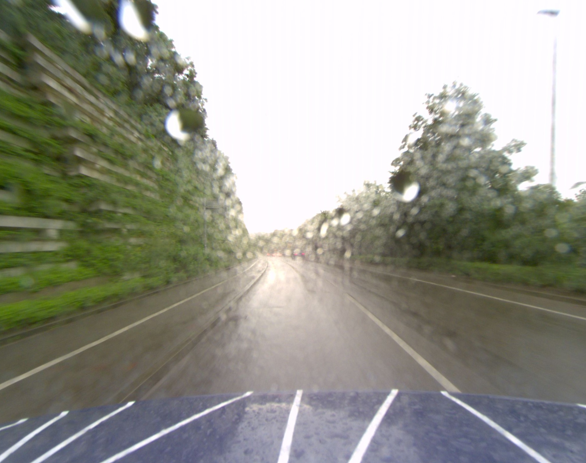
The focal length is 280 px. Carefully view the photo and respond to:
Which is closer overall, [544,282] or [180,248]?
[544,282]

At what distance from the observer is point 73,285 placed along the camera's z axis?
727cm

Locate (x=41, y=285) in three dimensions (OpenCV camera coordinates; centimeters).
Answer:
(-561, 122, 640)

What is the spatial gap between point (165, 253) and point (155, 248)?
0.43 meters

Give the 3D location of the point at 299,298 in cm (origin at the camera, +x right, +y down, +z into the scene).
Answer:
(23, 224, 930)

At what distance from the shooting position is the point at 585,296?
636cm

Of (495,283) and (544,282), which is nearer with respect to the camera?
(544,282)

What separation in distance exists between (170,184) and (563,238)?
18.4 m

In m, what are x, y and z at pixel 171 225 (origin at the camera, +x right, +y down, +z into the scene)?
(-6.12, -0.29, 14.52)

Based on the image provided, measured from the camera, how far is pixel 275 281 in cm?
1371

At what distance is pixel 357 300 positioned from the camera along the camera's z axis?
27.2 feet

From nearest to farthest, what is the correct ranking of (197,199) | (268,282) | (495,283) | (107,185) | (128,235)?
1. (495,283)
2. (107,185)
3. (128,235)
4. (268,282)
5. (197,199)

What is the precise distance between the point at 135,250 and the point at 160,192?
553cm

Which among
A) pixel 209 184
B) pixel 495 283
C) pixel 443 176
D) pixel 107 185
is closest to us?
pixel 495 283

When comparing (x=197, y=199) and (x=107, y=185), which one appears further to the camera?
(x=197, y=199)

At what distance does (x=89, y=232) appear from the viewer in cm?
920

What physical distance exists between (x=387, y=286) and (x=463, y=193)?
4.81 metres

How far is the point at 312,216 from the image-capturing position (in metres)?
51.8

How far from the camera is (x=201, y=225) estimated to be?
19366 millimetres

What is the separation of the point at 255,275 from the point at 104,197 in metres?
8.78

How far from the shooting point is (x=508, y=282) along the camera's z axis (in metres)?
8.43

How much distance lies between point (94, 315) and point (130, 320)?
1.00 m

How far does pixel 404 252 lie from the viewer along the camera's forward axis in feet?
59.4
